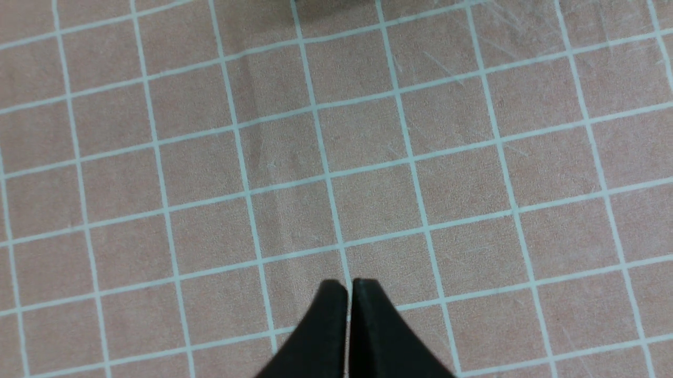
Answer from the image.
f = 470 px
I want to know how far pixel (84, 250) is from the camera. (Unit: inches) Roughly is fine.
11
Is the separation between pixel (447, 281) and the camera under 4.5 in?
Nope.
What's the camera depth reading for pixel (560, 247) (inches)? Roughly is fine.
10
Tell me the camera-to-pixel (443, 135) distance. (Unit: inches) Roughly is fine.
10
